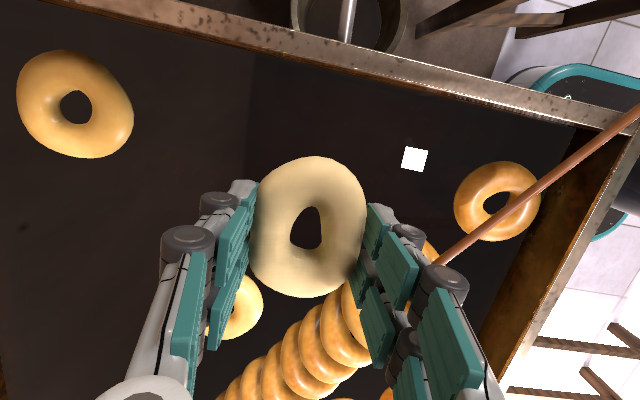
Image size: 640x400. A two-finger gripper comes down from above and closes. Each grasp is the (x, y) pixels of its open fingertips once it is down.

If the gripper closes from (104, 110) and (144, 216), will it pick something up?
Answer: No

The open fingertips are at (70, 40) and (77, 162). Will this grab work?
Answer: Yes

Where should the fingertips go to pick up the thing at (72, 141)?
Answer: [[55, 41], [97, 164]]

